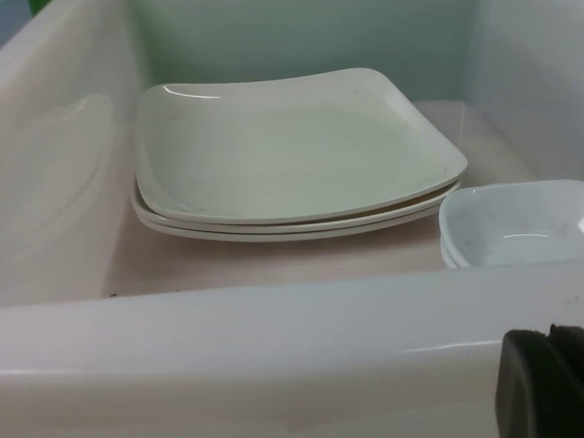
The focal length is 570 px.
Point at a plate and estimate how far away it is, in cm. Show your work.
Pixel: (313, 148)
Opposite edges: (136, 161), (442, 135)
Size in pixels = √((442 - 136)² + (161 - 135)²) = 307 px
Real size ≈ 23.9 cm
Depth = focal length × real size / size in pixels = 570 × 23.9 / 307 = 44.4 cm
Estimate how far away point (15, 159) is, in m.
0.280
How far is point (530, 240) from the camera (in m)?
0.361
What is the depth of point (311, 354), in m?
0.140
